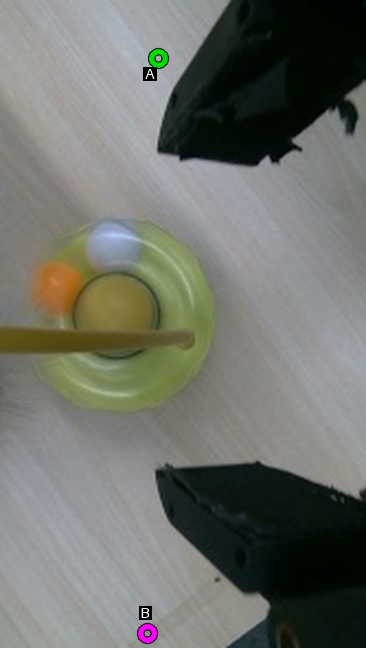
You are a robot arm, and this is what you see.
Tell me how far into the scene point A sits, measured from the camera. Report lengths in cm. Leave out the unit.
26.9
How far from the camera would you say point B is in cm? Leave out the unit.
25.4
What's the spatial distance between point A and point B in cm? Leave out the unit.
32.0
